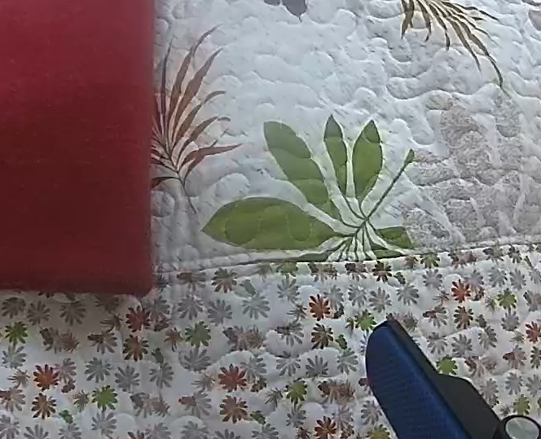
(1) Point (481, 33) further away than point (296, 260)? (Y/N)
Solution: Y
(2) Point (323, 384) further away than point (490, 261)? (Y/N)
Solution: N
(3) Point (285, 197) further away than point (142, 140)? (Y/N)
Solution: Y
(4) Is the separation between point (156, 239) and the camera under 210 mm? (Y/N)
Solution: N
(5) Say how far point (490, 261) is from point (296, 260).
Solution: 132 mm
(6) Estimate the distance that separates point (156, 239) and point (481, 33).
Solution: 288 mm
(7) Distance, point (323, 384) to point (142, 140)?
Solution: 158 mm
